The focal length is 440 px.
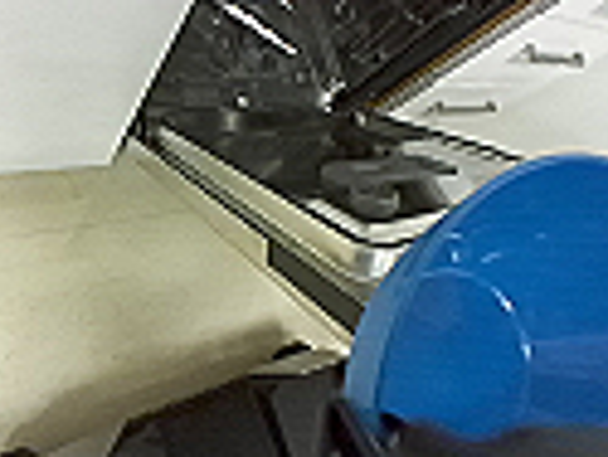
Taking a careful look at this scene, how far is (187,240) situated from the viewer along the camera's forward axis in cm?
103.0

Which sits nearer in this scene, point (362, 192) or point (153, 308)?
point (362, 192)

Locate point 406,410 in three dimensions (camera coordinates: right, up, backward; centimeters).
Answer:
(4.3, -7.8, -19.1)

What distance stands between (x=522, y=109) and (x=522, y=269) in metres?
1.250

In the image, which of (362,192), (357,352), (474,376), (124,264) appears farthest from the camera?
(124,264)

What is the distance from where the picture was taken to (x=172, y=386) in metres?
0.923

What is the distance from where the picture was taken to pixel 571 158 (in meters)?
0.180

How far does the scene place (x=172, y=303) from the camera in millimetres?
971

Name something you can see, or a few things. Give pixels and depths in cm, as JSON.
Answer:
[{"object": "blue bowl", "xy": [522, 303], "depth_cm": 22.2}]

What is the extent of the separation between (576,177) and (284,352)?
915mm

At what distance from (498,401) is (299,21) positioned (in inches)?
44.83

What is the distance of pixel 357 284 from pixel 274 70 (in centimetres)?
82.4

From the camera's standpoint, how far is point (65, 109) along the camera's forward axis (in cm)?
64.3

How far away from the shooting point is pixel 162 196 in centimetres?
102.4

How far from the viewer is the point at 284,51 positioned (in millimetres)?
1105

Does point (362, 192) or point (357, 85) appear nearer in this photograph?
point (362, 192)

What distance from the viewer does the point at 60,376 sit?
81.6cm

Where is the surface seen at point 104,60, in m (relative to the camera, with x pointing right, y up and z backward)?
(-0.263, 0.222, -0.567)
